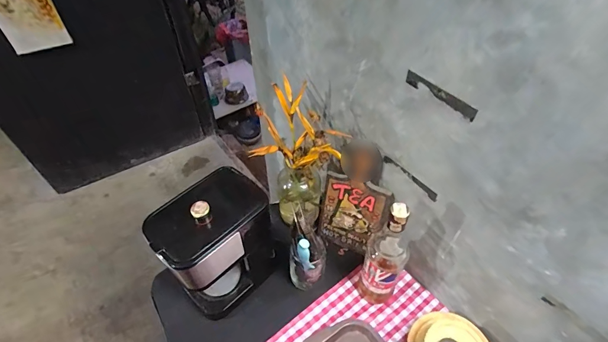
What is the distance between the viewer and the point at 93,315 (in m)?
1.40

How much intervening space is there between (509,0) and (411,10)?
0.13 meters

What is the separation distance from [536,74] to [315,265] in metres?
0.48

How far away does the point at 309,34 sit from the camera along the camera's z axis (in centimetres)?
68.5

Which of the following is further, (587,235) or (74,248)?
(74,248)

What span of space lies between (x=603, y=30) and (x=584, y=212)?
8.18 inches

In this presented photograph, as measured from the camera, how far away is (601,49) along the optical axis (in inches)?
12.28

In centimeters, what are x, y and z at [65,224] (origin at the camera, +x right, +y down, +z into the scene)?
(-122.6, 27.5, 171.7)

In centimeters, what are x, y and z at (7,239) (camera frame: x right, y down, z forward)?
(-145.4, 33.6, 164.2)

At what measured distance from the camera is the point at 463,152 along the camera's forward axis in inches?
19.65

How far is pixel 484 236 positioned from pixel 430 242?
0.471 feet

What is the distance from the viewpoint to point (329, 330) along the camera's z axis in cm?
67.5

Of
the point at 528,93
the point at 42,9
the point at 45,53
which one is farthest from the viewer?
the point at 45,53

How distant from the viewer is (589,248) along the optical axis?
0.41 m

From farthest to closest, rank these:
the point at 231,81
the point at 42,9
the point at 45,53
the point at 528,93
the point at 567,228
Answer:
1. the point at 231,81
2. the point at 45,53
3. the point at 42,9
4. the point at 567,228
5. the point at 528,93

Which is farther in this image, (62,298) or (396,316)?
(62,298)

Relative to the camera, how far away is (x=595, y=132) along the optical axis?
347mm

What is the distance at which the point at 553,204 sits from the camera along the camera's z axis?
1.386ft

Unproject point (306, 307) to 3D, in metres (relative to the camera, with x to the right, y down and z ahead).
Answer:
(0.006, 0.295, 0.722)

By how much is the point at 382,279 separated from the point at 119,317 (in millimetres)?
1252

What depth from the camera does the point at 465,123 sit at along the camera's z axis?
472mm

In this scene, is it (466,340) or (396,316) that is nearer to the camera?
(466,340)

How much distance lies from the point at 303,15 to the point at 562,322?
0.68 metres
